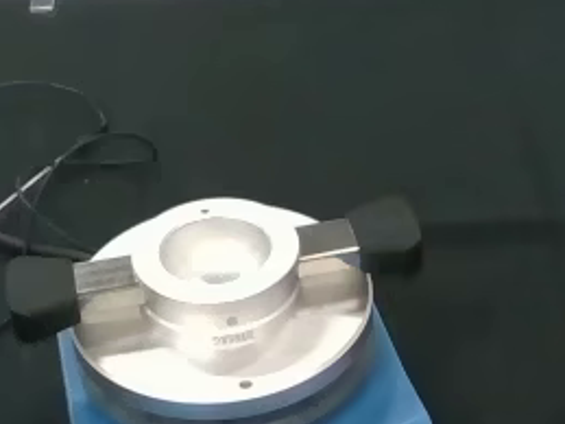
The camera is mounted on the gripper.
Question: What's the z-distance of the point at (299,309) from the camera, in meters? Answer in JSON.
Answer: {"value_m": 0.611}

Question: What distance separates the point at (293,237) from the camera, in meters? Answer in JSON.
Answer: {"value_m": 0.613}

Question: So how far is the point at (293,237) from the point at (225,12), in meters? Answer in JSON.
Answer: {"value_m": 0.452}

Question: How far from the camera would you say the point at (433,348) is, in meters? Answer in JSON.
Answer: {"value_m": 0.723}

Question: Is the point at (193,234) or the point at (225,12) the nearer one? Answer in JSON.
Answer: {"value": "point at (193,234)"}

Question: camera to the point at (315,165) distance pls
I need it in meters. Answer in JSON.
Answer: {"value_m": 0.865}

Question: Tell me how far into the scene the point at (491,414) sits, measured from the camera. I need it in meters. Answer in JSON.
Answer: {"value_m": 0.683}

